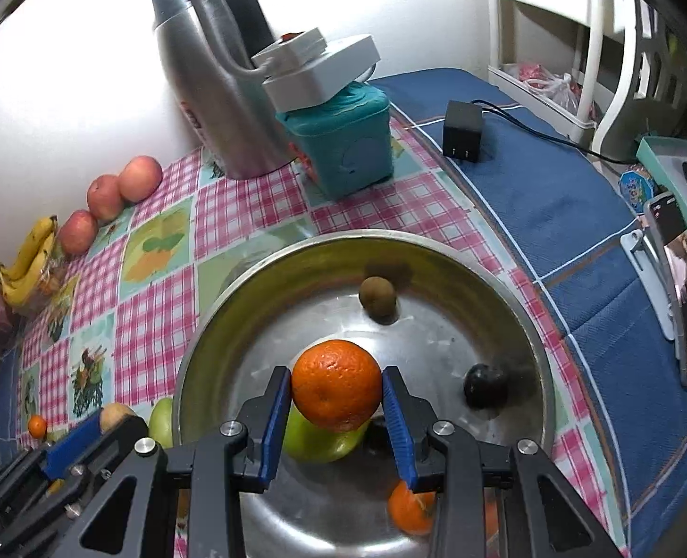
In the comparison between the dimpled orange located at column 336, row 384 and the surface at column 360, row 165, the closer to the camera is the dimpled orange located at column 336, row 384.
In the comparison between the surface at column 440, row 261 and the surface at column 421, row 127, the closer to the camera is the surface at column 440, row 261.
In the comparison between the surface at column 340, row 509 and the surface at column 280, row 101, the closer to the camera is the surface at column 340, row 509.
